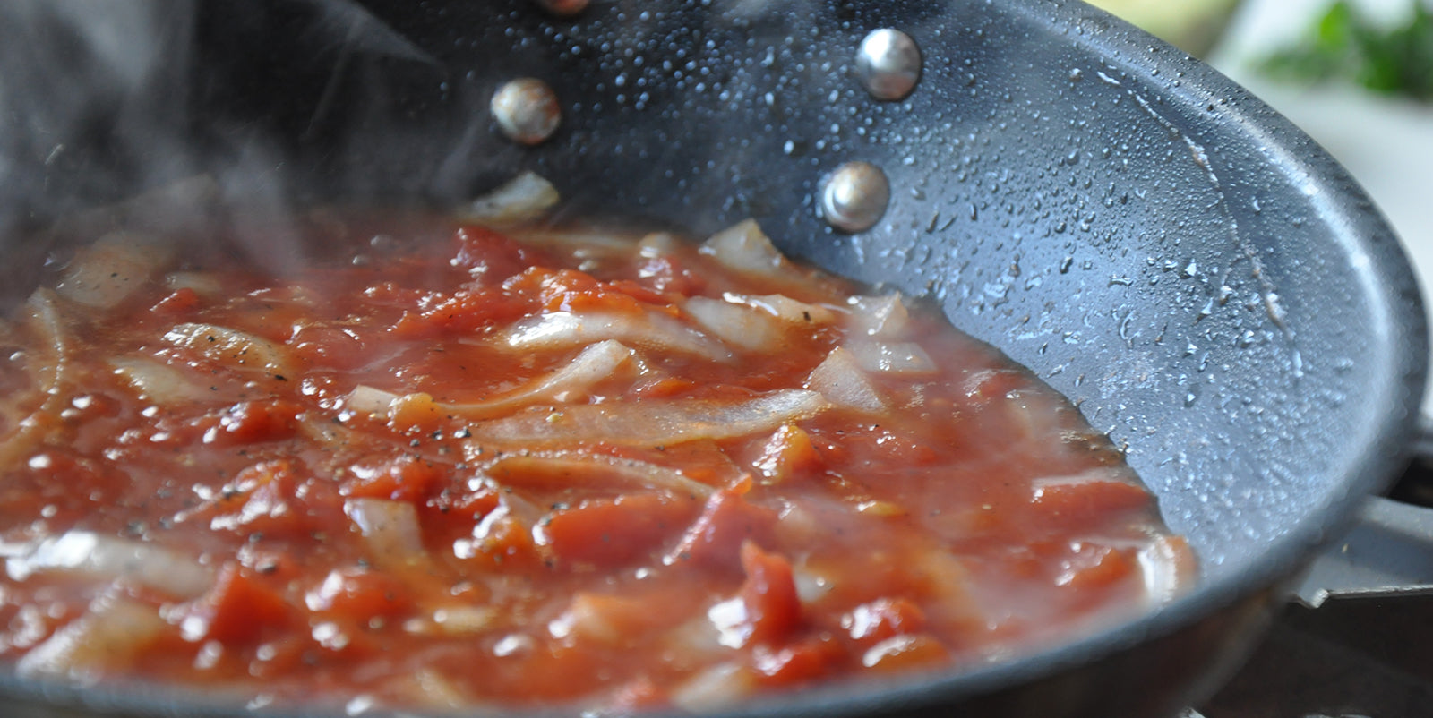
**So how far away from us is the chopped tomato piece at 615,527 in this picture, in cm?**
29 centimeters

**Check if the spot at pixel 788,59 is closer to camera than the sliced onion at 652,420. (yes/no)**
no

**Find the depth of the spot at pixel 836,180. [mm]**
390 millimeters

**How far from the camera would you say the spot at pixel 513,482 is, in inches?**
12 inches

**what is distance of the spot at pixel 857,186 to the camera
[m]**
0.39 meters

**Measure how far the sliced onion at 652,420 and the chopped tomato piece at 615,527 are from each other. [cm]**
4 centimeters

